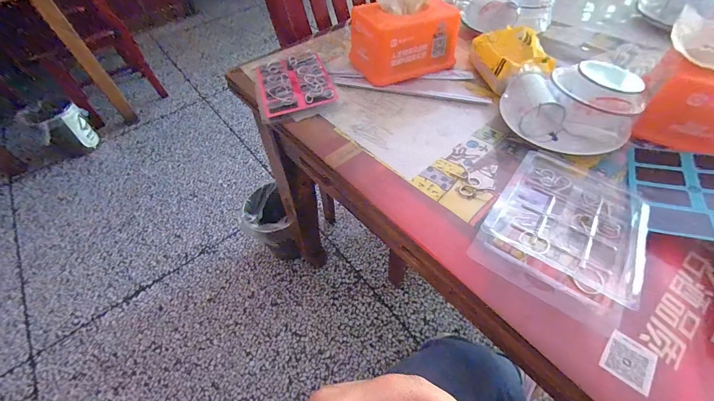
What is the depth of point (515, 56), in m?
0.461
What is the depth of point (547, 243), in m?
0.319
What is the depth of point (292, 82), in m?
0.501
